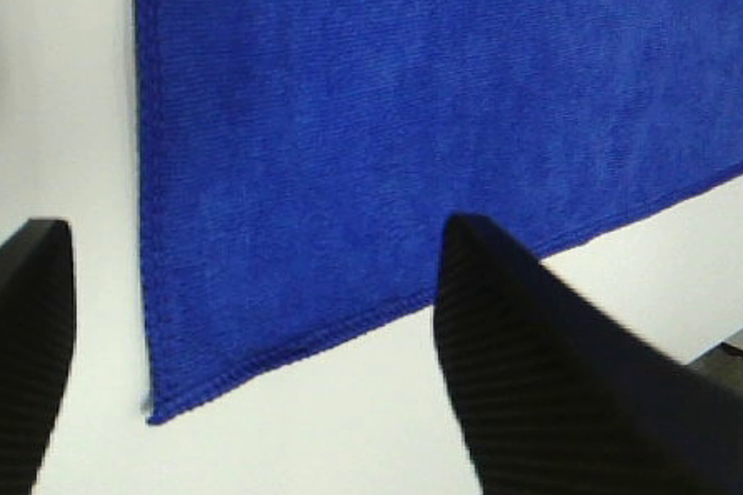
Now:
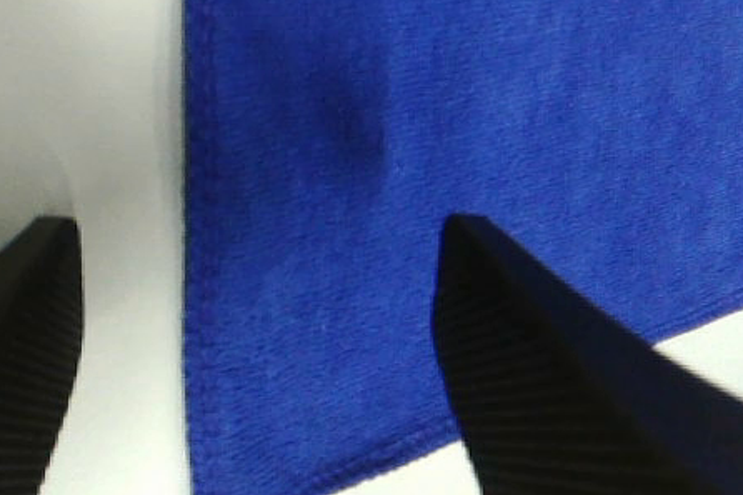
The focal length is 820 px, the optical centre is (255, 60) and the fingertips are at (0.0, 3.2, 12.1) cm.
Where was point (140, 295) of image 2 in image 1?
[106, 207]
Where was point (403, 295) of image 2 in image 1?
[308, 217]
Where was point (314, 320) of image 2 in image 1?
[239, 234]
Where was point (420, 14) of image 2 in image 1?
out of view
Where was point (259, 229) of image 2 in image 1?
[195, 159]
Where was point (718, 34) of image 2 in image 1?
[544, 21]
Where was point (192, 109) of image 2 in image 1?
[142, 66]
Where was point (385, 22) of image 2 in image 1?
[285, 4]
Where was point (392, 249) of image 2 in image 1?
[298, 180]
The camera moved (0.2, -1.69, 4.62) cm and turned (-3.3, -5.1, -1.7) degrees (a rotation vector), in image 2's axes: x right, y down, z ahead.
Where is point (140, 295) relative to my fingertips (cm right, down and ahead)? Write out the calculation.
Same point in image 1: (106, 207)
Lens distortion: small
With the camera's turn undone = (106, 207) rotated by (3.3, 5.1, 1.7) degrees = (178, 154)
Disparity in y = 154 - 295 = -141 px
Pixels from centre = 154 - 60 = 94 px
Depth = (focal length × move down - pixels from centre × move ahead) / disparity = (820 × (-1.69) - 94 × 4.62) / (-141) = (-1385.8 - 434.28) / (-141) = -1820.08 / (-141) = 12.9 cm
Right of the camera = (x - centre x) × depth / focal length = (140 - 255) × 12.9 / 820 = -1.8 cm
Down from the camera = (y - centre y) × depth / focal length = (295 - 60) × 12.9 / 820 = 3.7 cm
Offset = (right, down, depth) - fingertips = (-1.8, 3.7, 12.9) - (0.0, 3.2, 12.1) = (-1.8, 0.5, 0.8) cm
Between the fingers? maybe
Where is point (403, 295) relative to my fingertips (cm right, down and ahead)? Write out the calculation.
Same point in image 1: (308, 217)
Lens distortion: small
With the camera's turn undone = (308, 217) rotated by (3.3, 5.1, 1.7) degrees = (377, 172)
Disparity in y = 172 - 295 = -123 px
Pixels from centre = 172 - 60 = 112 px
Depth = (focal length × move down - pixels from centre × move ahead) / disparity = (820 × (-1.69) - 112 × 4.62) / (-123) = (-1385.8 - 517.44) / (-123) = -1903.24 / (-123) = 15.5 cm
Right of the camera = (x - centre x) × depth / focal length = (403 - 255) × 15.5 / 820 = 2.8 cm
Down from the camera = (y - centre y) × depth / focal length = (295 - 60) × 15.5 / 820 = 4.4 cm
Offset = (right, down, depth) - fingertips = (2.8, 4.4, 15.5) - (0.0, 3.2, 12.1) = (2.8, 1.2, 3.4) cm
Between the fingers? no
